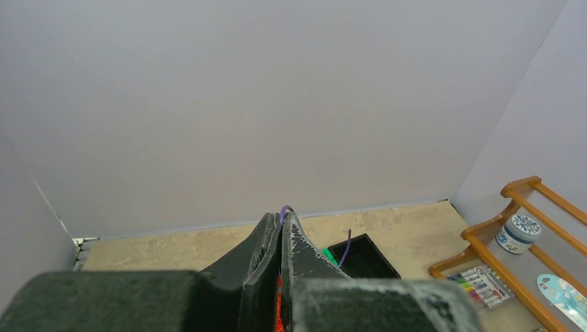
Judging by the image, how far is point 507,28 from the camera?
2.185 ft

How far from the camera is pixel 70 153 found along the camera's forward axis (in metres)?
0.633

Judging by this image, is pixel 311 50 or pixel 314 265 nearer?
pixel 314 265

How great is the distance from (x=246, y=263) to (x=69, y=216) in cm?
86.9

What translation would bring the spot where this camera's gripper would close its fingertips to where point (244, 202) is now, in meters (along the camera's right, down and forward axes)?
(-0.144, 0.069, 0.689)

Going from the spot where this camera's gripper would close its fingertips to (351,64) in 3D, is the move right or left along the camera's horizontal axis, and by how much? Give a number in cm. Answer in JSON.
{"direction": "right", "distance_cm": 12.2}

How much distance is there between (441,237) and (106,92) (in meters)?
0.943

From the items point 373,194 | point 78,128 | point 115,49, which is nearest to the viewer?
point 115,49

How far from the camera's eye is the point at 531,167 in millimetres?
780

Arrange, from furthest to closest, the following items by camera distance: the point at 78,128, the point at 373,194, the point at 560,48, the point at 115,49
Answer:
the point at 373,194, the point at 560,48, the point at 78,128, the point at 115,49

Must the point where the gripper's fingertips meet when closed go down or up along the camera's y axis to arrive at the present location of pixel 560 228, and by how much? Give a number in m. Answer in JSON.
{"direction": "down", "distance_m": 0.088}

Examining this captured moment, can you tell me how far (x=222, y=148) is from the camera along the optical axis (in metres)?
0.705

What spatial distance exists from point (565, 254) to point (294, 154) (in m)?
0.662

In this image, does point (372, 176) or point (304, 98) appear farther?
point (372, 176)

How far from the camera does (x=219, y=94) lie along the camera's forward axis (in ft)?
2.030

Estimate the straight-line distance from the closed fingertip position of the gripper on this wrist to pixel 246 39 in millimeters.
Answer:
500

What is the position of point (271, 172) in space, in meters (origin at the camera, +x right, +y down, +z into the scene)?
(-0.069, 0.010, 0.788)

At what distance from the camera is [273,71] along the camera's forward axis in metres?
0.611

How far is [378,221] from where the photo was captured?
93.1 centimetres

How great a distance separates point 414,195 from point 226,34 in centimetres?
75.9

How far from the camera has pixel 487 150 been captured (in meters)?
0.903

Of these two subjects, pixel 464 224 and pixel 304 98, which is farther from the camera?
pixel 464 224

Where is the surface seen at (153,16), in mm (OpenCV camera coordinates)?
(-248, -260, 505)

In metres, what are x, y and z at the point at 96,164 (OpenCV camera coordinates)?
(-0.453, -0.010, 0.662)

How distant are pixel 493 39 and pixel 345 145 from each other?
1.364 feet

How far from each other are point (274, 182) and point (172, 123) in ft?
0.992

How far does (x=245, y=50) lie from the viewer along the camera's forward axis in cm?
57.3
